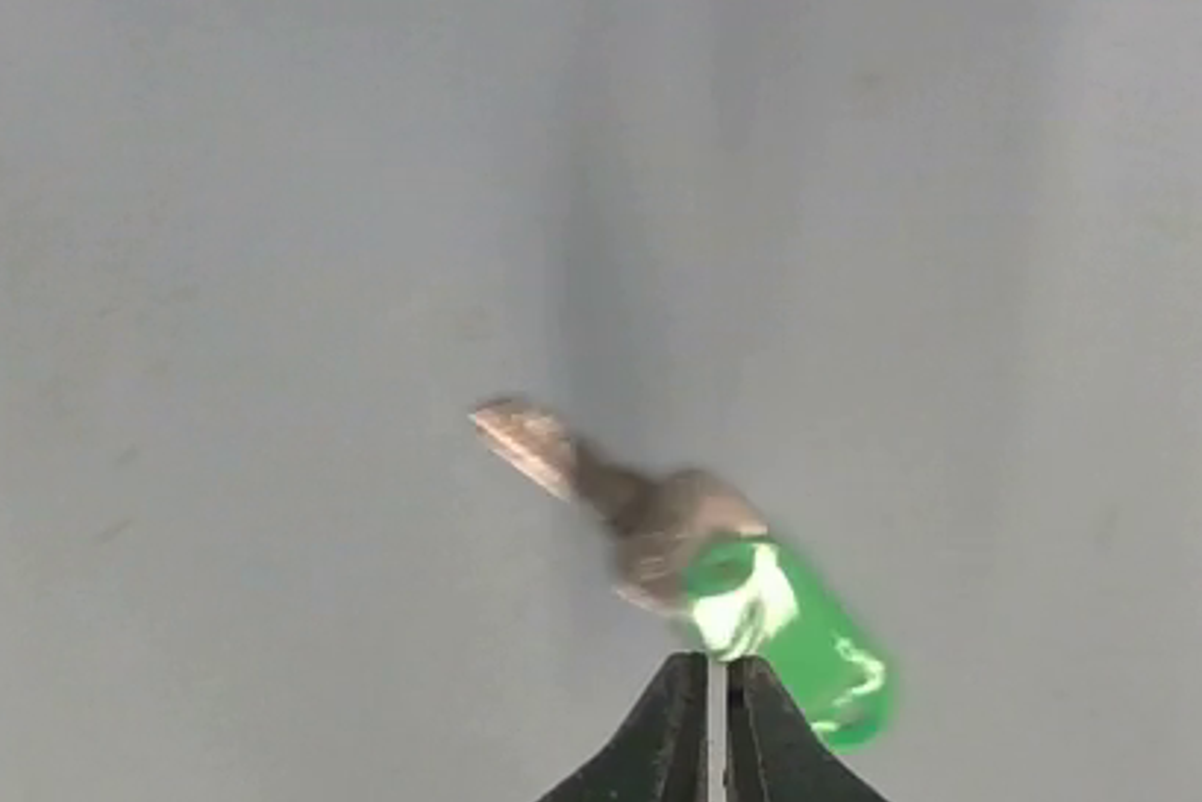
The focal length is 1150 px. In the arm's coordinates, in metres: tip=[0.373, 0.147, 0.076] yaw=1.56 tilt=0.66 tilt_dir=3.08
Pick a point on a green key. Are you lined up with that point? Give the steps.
Green key: pixel (700, 559)
Going straight down, the gripper lands at: (707, 566)
Offset right in the picture ~ -0.001 m
Offset up in the picture ~ 0.001 m
Picture right, in the arm's axes = (cos(yaw), sin(yaw)) = (cos(1.56), sin(1.56)) = (0.011, 1.000)
Picture up, in the arm's axes = (-sin(yaw), cos(yaw)) = (-1.000, 0.011)
Move = offset right * picture right + offset up * picture up = -0.001 * (0.011, 1.000) + 0.001 * (-1.000, 0.011) = (-0.001, -0.001) m
Target = tip + move = (0.373, 0.147) + (-0.001, -0.001) = (0.372, 0.146) m
Distance to move = sqrt((-0.001)**2 + (-0.001)**2) = 0.001 m
Lined up (within 0.02 m)? 0.001 < 0.02, so yes
